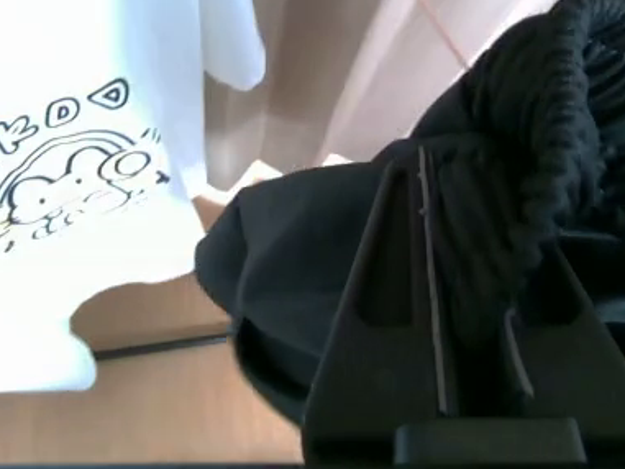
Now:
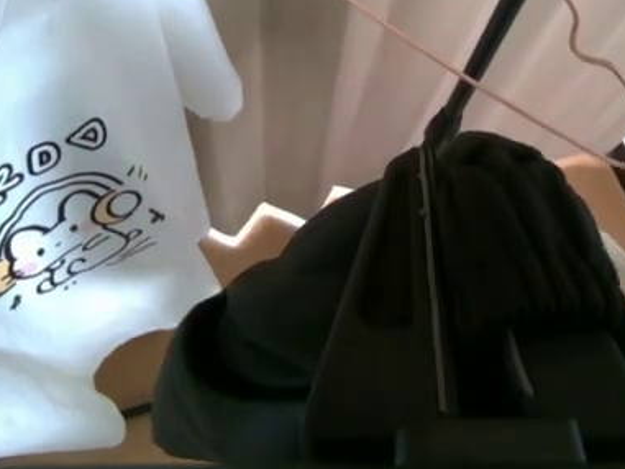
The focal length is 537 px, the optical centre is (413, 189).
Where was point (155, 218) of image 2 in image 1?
[160, 180]
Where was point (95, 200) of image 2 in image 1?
[105, 157]
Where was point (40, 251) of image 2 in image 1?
[41, 200]
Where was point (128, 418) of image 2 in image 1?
[101, 361]
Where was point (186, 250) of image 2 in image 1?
[181, 208]
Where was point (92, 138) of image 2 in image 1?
[113, 98]
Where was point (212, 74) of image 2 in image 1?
[239, 42]
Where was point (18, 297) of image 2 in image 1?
[13, 242]
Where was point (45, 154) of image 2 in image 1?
[64, 109]
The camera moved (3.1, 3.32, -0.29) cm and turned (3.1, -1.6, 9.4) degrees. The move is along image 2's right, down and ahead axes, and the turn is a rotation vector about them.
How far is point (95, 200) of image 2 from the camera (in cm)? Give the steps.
Match in image 1: (105, 157)
Lens distortion: small
Corrected for the turn = (105, 157) rotated by (-3.1, 1.6, -9.4) degrees = (126, 235)
Parallax in y = 235 - 200 = 35 px
Pixels from centre = 235 - 189 = 46 px
Depth = (focal length · move down - pixels from centre · move ahead) / parallax = (537 · 3.32 - 46 · (-0.29)) / 35 = (1782.84 - (-13.34)) / 35 = 1796.18 / 35 = 51.3 cm
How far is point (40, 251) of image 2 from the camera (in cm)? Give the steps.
Match in image 1: (41, 200)
Lens distortion: too large to triangulate
Depth by eye ≈ 50.5 cm
